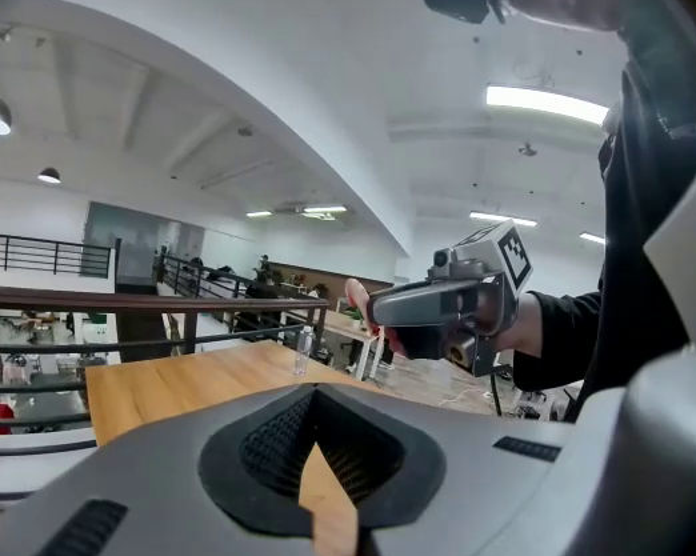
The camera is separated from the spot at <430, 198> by 3.86 m.
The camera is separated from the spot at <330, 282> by 5.56 m.
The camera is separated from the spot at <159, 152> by 2.92 m.
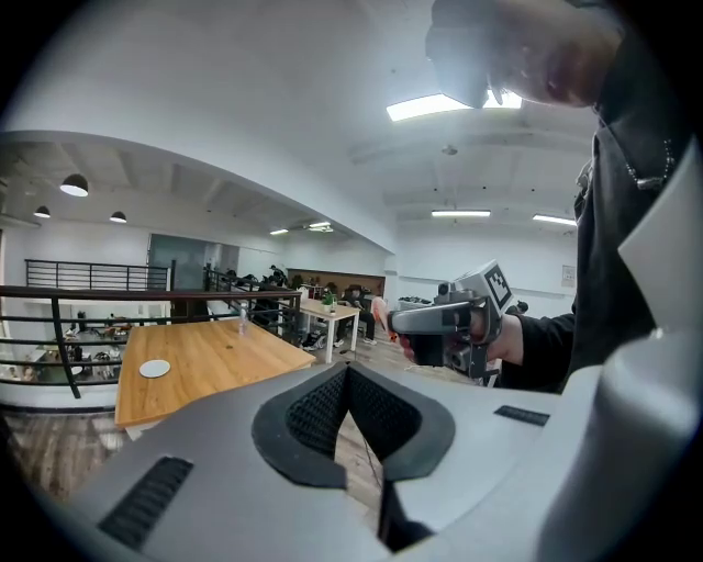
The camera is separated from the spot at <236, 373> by 0.64 m.
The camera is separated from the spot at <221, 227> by 4.89 m.
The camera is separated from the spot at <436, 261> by 4.03 m.
